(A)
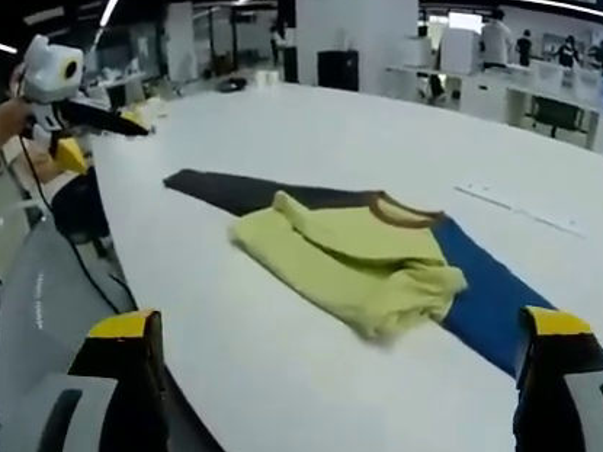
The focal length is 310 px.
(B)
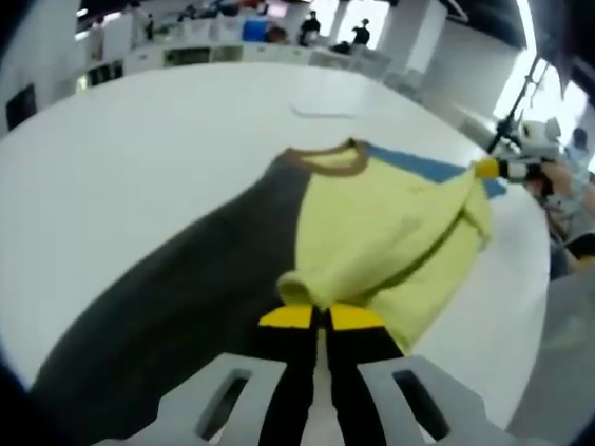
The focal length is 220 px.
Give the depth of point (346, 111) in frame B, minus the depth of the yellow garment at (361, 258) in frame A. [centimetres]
9.3 cm

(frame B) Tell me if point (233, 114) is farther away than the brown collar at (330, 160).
yep

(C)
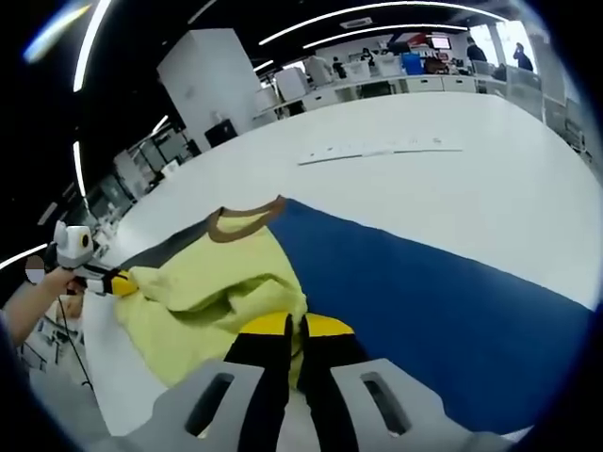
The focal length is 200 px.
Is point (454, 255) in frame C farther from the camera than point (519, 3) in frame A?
nope

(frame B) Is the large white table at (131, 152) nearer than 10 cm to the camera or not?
nope

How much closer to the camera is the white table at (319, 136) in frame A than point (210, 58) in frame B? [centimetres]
139.9 cm

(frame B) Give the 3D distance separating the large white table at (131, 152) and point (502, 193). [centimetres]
around 79.3 cm

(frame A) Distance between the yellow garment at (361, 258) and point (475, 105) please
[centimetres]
around 229.0 cm

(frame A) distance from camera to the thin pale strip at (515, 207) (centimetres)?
around 47.9 cm

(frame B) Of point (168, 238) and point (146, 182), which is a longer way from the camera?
point (146, 182)

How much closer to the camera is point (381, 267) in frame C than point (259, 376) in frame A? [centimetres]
14.6 cm

